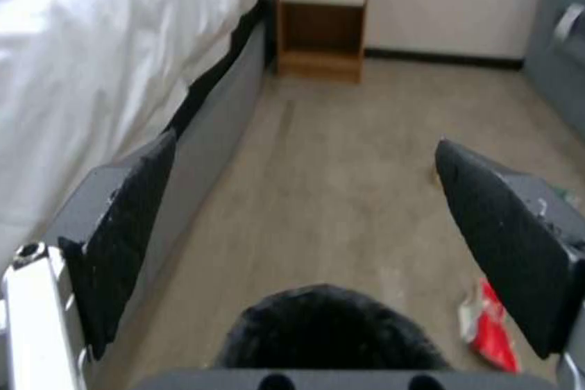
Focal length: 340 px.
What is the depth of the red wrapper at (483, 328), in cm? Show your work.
Physical span ≈ 9.0 cm
Edges: (459, 335), (505, 323)
Span in the image = √((505 - 459)² + (335 - 323)²) = 48 px
Depth = focal length · physical span / span in the image = 340 · 9.0 / 48 = 63.8 cm
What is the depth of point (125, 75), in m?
0.497
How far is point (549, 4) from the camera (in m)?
1.514
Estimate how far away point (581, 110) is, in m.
1.246
